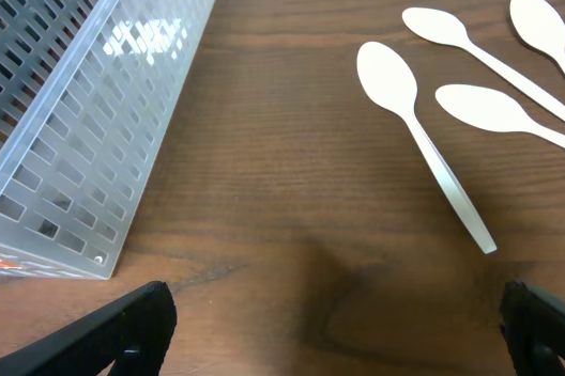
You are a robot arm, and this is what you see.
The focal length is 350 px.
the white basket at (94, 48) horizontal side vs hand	Left
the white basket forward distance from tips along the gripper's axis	5 inches
